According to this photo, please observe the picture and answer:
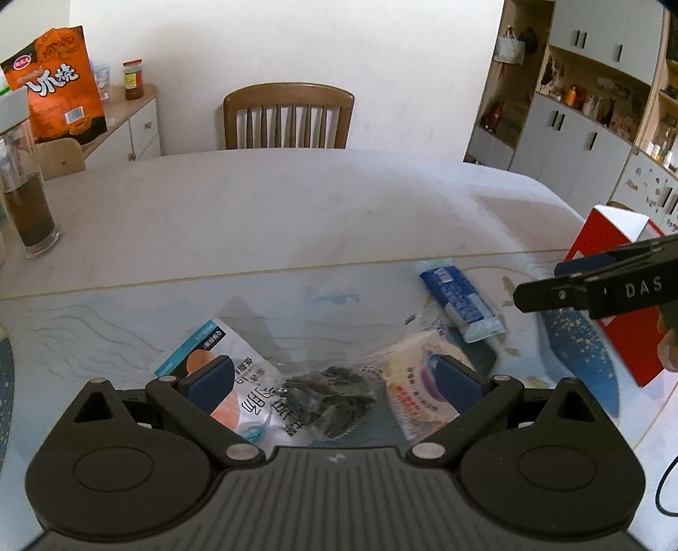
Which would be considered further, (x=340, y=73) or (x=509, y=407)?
(x=340, y=73)

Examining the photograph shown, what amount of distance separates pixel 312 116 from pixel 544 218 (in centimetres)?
86.8

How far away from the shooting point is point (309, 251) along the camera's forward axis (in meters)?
0.319

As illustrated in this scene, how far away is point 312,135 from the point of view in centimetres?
108.5

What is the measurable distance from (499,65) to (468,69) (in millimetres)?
1975

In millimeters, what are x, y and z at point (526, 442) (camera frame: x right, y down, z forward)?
(41, 35, 53)

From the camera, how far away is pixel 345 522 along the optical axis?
0.041m

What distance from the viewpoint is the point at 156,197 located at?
0.363m

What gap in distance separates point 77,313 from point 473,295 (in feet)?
1.222

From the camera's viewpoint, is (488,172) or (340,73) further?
(340,73)

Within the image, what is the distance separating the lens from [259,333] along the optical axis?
24.0cm

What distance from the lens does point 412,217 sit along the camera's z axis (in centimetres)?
39.7

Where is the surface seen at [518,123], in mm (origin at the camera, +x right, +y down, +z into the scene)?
(1578, -1386, 2163)

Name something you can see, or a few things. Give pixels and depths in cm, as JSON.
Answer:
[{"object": "blue bar", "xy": [460, 299], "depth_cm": 27.5}, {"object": "yellow-and-purple pack", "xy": [419, 381], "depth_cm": 17.8}, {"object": "white-and-orange pack", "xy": [247, 385], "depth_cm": 19.1}, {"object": "chair", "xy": [288, 116], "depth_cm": 100.5}, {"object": "table", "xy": [296, 203], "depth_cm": 38.3}]

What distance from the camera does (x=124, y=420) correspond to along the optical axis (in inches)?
2.38

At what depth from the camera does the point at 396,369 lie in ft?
0.608

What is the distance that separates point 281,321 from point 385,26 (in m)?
1.140

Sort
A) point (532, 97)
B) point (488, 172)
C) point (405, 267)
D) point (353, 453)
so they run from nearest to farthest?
point (353, 453)
point (405, 267)
point (488, 172)
point (532, 97)
